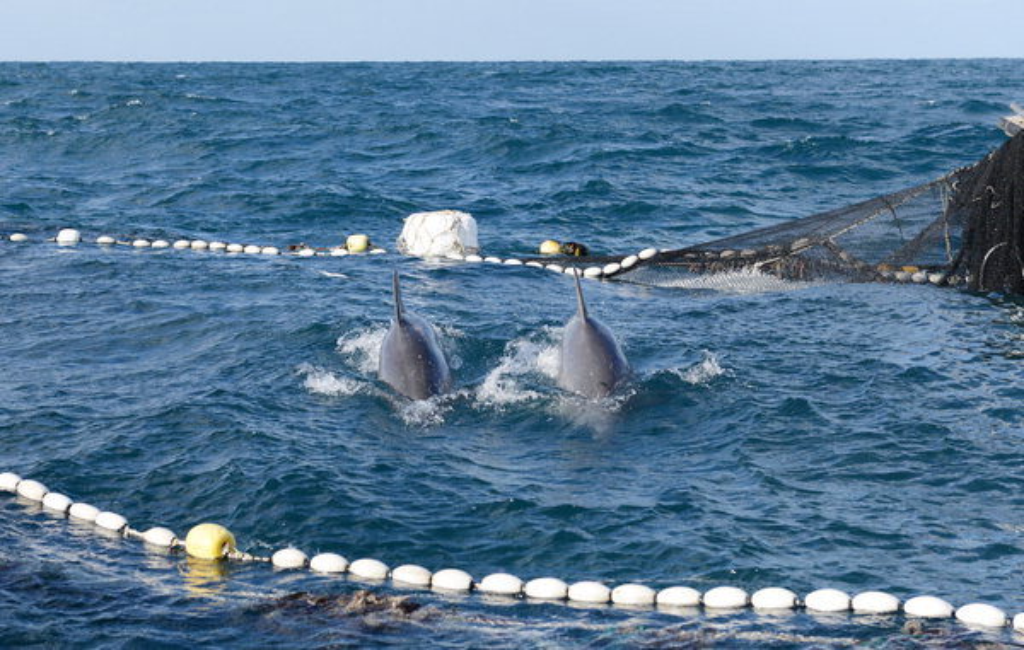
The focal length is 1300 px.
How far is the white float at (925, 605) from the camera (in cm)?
1045.3
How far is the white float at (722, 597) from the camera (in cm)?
1084.4
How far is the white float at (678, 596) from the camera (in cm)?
1088.3
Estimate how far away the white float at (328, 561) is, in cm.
1168.8
